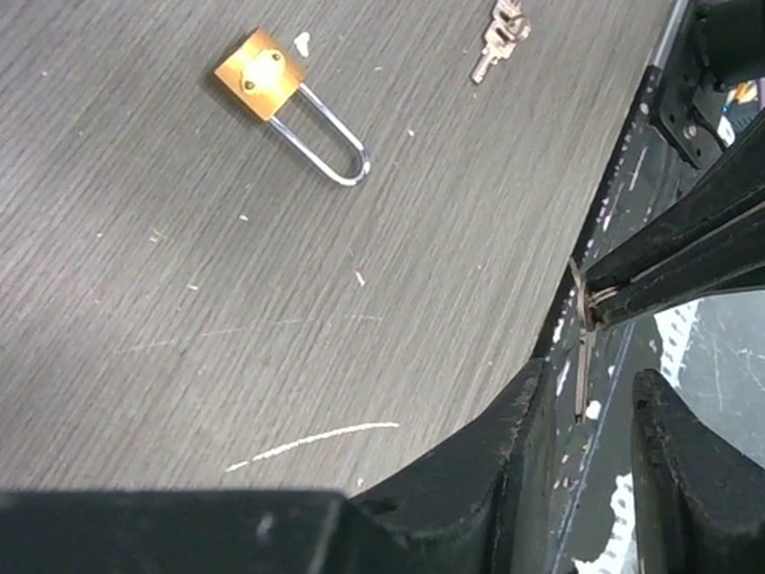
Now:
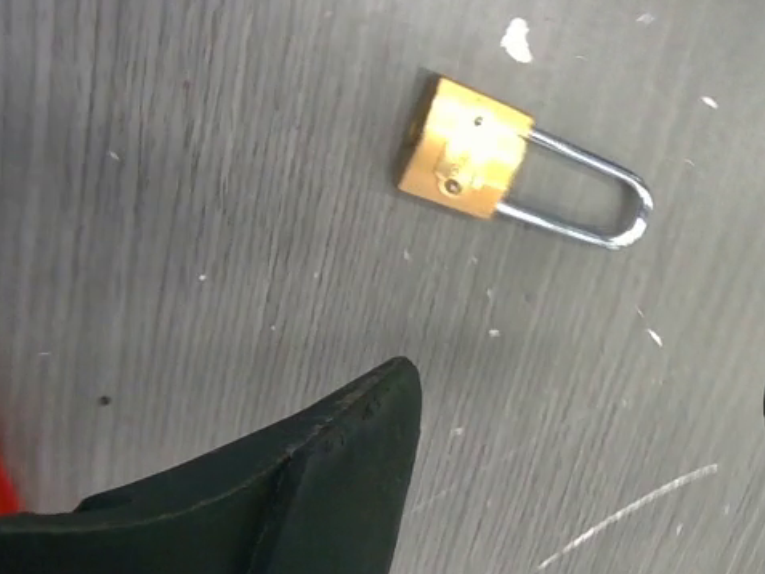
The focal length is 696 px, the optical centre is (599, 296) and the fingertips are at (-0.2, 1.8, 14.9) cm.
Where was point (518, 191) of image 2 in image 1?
[285, 122]
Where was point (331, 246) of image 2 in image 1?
[147, 99]
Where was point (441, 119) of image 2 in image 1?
[249, 50]
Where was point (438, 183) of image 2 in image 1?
[240, 81]
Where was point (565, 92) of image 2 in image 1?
[326, 84]
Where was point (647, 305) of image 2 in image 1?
[356, 249]
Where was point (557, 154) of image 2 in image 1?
[315, 111]
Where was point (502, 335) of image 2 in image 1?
[249, 222]
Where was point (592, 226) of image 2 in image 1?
[330, 166]
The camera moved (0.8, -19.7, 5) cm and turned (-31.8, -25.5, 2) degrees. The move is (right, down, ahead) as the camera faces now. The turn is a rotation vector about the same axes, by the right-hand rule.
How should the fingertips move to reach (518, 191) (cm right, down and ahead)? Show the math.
Match in image 1: (285, 122)
Lens distortion: small
Corrected for the turn = (285, 122) rotated by (31.8, 25.5, -2) degrees = (559, -356)
Disparity in y = -356 − 191 = -547 px
Pixels from centre = -356 − 296 = -652 px
Depth = (focal length × move down − pixels from centre × move ahead) ÷ disparity = (696 × (-19.7) − (-652) × 5) ÷ (-547) = (-13711.2 − (-3260)) ÷ (-547) = -10451.2 ÷ (-547) = 19.1 cm
Right of the camera = (x − centre x) × depth ÷ focal length = (518 − 599) × 19.1 ÷ 696 = -2.2 cm
Down from the camera = (y − centre y) × depth ÷ focal length = (191 − 296) × 19.1 ÷ 696 = -2.9 cm
Offset = (right, down, depth) − fingertips = (-2.2, -2.9, 19.1) − (-0.2, 1.8, 14.9) = (-2.0, -4.7, 4.2) cm
If I closed now, would that point be between the fingertips? no
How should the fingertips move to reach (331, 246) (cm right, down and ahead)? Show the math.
Match in image 1: (147, 99)
Lens distortion: small
Corrected for the turn = (147, 99) rotated by (31.8, 25.5, -2) degrees = (418, -343)
Disparity in y = -343 − 246 = -589 px
Pixels from centre = -343 − 296 = -639 px
Depth = (focal length × move down − pixels from centre × move ahead) ÷ disparity = (696 × (-19.7) − (-639) × 5) ÷ (-589) = (-13711.2 − (-3195)) ÷ (-589) = -10516.2 ÷ (-589) = 17.9 cm
Right of the camera = (x − centre x) × depth ÷ focal length = (331 − 599) × 17.9 ÷ 696 = -6.9 cm
Down from the camera = (y − centre y) × depth ÷ focal length = (246 − 296) × 17.9 ÷ 696 = -1.3 cm
Offset = (right, down, depth) − fingertips = (-6.9, -1.3, 17.9) − (-0.2, 1.8, 14.9) = (-6.7, -3.1, 3.0) cm
If I closed now, would that point be between the fingertips? no
